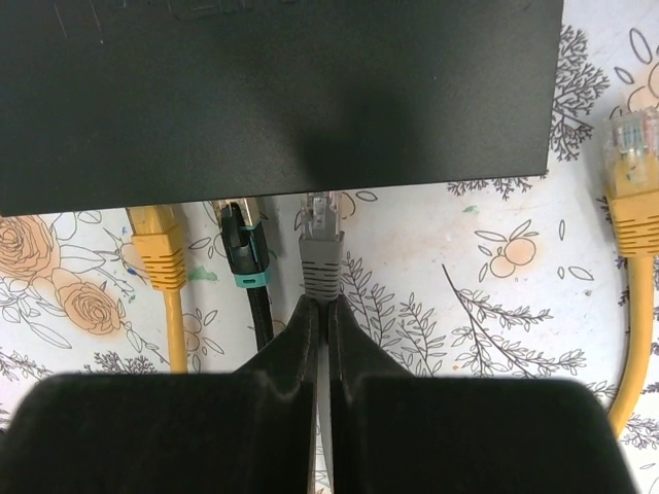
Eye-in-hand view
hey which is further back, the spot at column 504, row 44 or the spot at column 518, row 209 the spot at column 518, row 209
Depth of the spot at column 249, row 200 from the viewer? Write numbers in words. thirteen centimetres
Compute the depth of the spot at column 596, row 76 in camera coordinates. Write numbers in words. eleven centimetres
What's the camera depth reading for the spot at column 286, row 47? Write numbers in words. nine centimetres
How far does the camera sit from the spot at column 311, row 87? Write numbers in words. ten centimetres
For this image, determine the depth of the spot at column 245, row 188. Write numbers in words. eleven centimetres
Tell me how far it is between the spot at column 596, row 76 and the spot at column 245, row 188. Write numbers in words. ten centimetres
